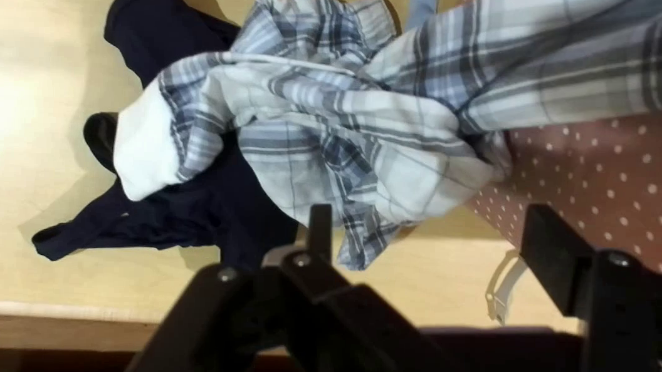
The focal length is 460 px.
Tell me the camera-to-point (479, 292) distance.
567 millimetres
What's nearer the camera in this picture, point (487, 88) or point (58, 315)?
point (487, 88)
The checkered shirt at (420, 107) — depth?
262 millimetres
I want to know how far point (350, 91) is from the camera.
292 millimetres
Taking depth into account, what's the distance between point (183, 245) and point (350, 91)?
271 millimetres
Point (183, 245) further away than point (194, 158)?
yes
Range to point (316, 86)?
303 millimetres
